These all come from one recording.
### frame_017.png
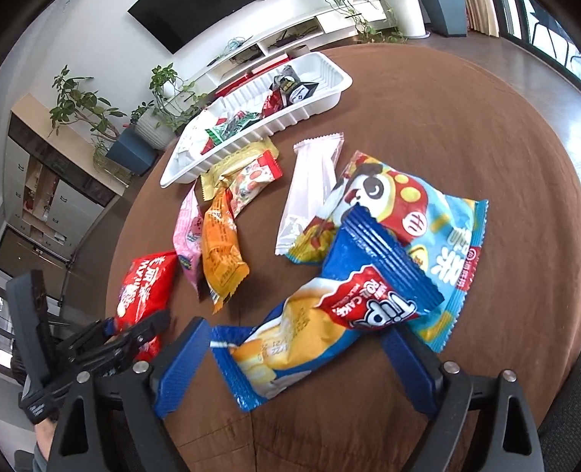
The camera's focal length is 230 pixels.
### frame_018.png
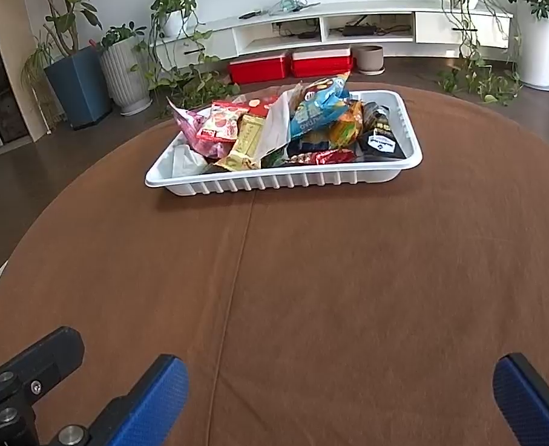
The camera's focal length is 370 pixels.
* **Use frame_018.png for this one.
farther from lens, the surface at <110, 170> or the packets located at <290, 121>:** The surface at <110, 170>
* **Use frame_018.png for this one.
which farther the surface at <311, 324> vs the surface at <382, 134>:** The surface at <382, 134>
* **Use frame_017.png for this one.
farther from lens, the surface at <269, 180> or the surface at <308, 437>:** The surface at <269, 180>
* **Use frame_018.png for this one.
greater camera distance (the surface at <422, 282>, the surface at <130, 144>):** The surface at <130, 144>
